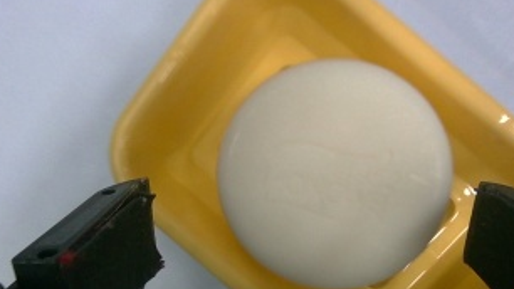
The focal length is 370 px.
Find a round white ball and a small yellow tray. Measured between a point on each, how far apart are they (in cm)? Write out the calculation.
Round white ball: pixel (333, 170), depth ≈ 9.6 cm
Small yellow tray: pixel (173, 93), depth ≈ 11.8 cm
Difference in the image plane ≈ 5.5 cm
Depth difference = 11.8 − 9.6 = 2.2 cm
Straight-line distance = √(difference in the image plane² + depth difference²) = √(5.5² + 2.2²) = 5.9 cm
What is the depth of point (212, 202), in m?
0.144
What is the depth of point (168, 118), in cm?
12.5
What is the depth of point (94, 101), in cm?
15.4
